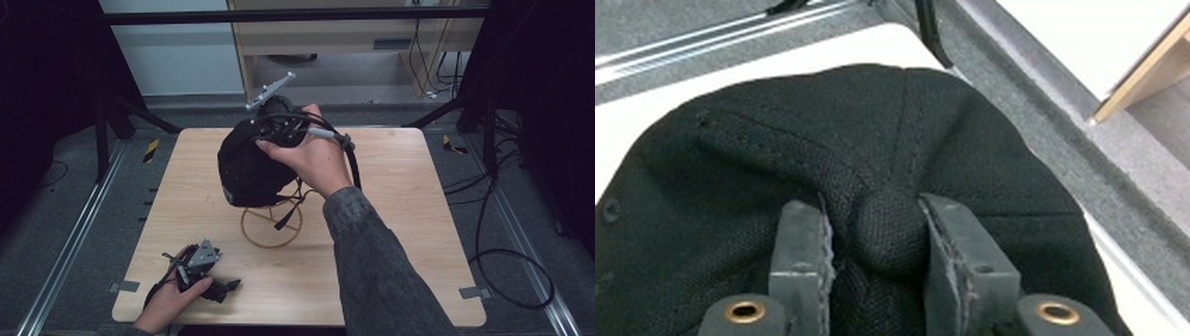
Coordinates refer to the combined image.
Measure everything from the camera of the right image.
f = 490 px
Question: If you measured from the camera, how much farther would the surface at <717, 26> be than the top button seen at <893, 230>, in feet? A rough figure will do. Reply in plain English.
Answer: It's 4 feet farther away.

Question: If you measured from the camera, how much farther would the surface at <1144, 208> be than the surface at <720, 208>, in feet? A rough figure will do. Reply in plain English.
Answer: It's 4 feet farther away.

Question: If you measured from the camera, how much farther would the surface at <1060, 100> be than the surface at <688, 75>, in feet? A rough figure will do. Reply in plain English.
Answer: It's 1 foot farther away.

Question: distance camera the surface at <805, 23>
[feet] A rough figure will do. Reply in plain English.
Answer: Around 5 feet.

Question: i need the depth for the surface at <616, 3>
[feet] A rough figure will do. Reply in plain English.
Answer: The camera is 4 feet from the surface at <616, 3>.

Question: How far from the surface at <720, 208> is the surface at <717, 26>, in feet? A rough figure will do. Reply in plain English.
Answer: Somewhere around 5 feet.

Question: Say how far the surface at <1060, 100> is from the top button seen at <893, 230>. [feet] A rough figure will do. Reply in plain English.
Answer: About 5 feet apart.

